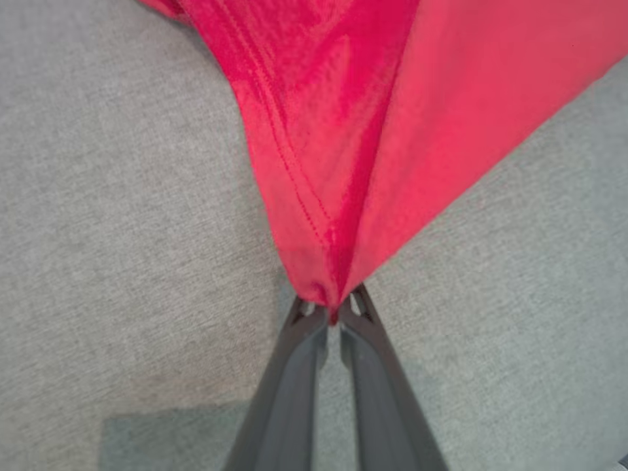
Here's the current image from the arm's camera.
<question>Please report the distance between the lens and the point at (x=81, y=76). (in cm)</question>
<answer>The point at (x=81, y=76) sits about 15.3 cm away.</answer>
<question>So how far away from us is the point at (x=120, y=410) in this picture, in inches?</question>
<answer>It's roughly 5.0 in from the lens.</answer>
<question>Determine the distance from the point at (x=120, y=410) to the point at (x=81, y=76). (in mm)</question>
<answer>roughly 146 mm</answer>
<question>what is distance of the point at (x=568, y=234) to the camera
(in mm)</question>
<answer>It's about 150 mm away.</answer>
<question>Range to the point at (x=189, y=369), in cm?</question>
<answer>The point at (x=189, y=369) sits about 13.1 cm away.</answer>
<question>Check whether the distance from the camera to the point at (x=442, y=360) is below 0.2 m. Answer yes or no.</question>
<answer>Yes.</answer>
